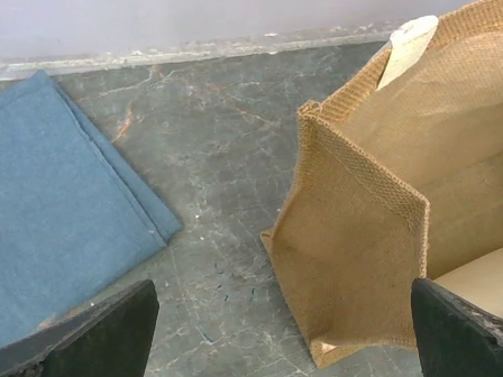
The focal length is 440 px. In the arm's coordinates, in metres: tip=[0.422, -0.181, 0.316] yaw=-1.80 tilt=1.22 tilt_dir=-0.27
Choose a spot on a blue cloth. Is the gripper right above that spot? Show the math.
Blue cloth: pixel (38, 214)
Spot straight below the gripper: (251, 351)
Gap right in the picture ≈ -0.207 m
Gap up in the picture ≈ 0.122 m
Picture right, in the arm's axes = (cos(yaw), sin(yaw)) = (cos(-1.80), sin(-1.80)) = (-0.227, -0.974)
Picture up, in the arm's axes = (-sin(yaw), cos(yaw)) = (0.974, -0.227)
Move = gap right × picture right + gap up × picture up = -0.207 × (-0.227, -0.974) + 0.122 × (0.974, -0.227) = (0.166, 0.174) m
New position = tip + move = (0.422, -0.181) + (0.166, 0.174) = (0.588, -0.007) m
Distance to move = √(0.166² + 0.174²) = 0.240 m
Lined up (within 0.02 m)? 0.240 ≥ 0.02, so no
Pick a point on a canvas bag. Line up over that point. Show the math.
Canvas bag: pixel (502, 141)
Spot straight below the gripper: (251, 351)
Gap right in the picture ≈ 0.264 m
Gap up in the picture ≈ 0.217 m
Picture right, in the arm's axes = (cos(yaw), sin(yaw)) = (cos(-1.80), sin(-1.80)) = (-0.227, -0.974)
Picture up, in the arm's axes = (-sin(yaw), cos(yaw)) = (0.974, -0.227)
Move = gap right × picture right + gap up × picture up = 0.264 × (-0.227, -0.974) + 0.217 × (0.974, -0.227) = (0.151, -0.306) m
New position = tip + move = (0.422, -0.181) + (0.151, -0.306) = (0.573, -0.487) m
Distance to move = √(0.151² + (-0.306)²) = 0.341 m
Lined up before the move (within 0.02 m)? 0.341 ≥ 0.02, so no
